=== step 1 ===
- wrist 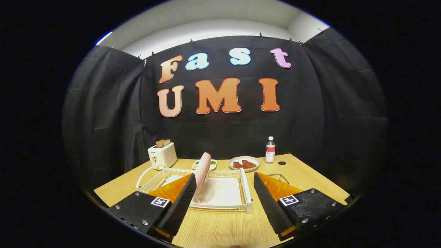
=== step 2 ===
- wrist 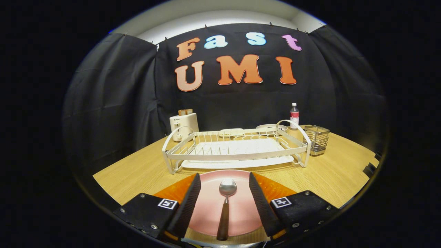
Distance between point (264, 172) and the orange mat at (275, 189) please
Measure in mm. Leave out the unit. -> 187
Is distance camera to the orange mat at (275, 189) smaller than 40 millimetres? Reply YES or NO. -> NO
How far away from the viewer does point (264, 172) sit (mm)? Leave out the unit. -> 260
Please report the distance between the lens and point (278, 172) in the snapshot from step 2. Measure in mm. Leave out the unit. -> 249
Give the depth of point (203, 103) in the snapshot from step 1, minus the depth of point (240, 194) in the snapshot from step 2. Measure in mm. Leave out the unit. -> 635
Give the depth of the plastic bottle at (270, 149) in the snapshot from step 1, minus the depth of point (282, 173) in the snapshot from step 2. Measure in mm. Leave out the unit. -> 375
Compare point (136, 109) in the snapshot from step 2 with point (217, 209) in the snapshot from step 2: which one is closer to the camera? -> point (217, 209) in the snapshot from step 2
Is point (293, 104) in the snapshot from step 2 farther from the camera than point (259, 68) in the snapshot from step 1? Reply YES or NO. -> NO
